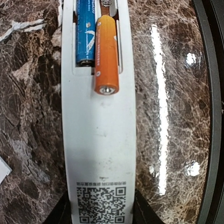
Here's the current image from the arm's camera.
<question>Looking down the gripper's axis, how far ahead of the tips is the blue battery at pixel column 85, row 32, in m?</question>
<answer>0.02 meters.</answer>
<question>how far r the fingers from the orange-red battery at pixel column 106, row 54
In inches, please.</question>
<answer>3 inches.</answer>
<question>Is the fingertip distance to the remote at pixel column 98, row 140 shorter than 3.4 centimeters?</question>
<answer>No.</answer>
